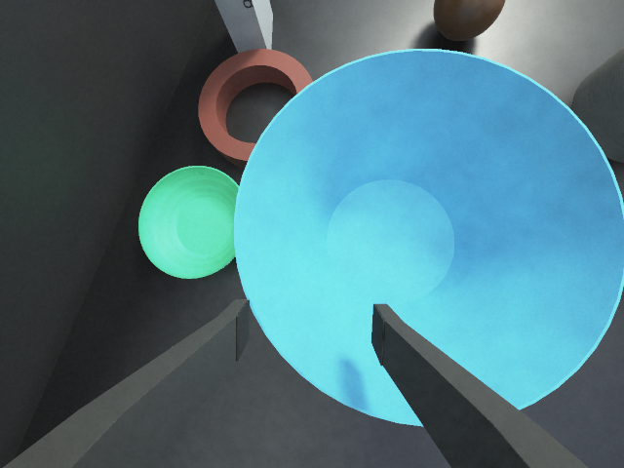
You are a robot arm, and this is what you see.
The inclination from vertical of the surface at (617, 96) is 0°.
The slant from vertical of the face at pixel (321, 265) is 32°.
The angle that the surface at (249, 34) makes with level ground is 90°.
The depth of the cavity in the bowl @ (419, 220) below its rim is 9.3cm.
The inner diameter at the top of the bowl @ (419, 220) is 21.2cm.
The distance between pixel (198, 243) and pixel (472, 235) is 23.9cm.
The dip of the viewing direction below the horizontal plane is 81°.
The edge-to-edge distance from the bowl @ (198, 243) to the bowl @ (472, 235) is 4.3cm.
